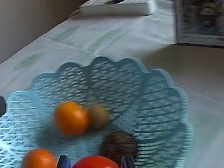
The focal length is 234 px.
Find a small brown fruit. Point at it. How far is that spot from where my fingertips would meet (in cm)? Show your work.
Where the fingertips would meet: at (97, 166), depth ≈ 12.9 cm
Small brown fruit: at (98, 116), depth ≈ 25.9 cm
Forward = object depth − fingertip depth = 25.9 − 12.9 = 13.0 cm
Right of the fingertips ≈ 0.2 cm
Down from the fingertips ≈ -2.1 cm
Straight-line distance = √(forward² + right² + down²) = √(13.0² + 0.2² + (-2.1)²) = 13.2 cm
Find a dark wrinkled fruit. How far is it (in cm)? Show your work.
Location: (119, 144)
Opposite edges: (103, 138), (136, 155)
Size in the image = √((136 − 103)² + (155 − 138)²) = 37 px
True size ≈ 3.6 cm
Depth = focal length × true size ÷ size in the image = 234 × 3.6 ÷ 37 = 22.8 cm
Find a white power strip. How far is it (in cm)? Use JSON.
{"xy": [121, 6], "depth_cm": 49.6}
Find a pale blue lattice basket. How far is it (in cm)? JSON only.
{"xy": [136, 87], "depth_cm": 25.8}
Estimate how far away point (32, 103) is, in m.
0.288
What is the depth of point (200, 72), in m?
0.296
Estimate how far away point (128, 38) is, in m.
0.412
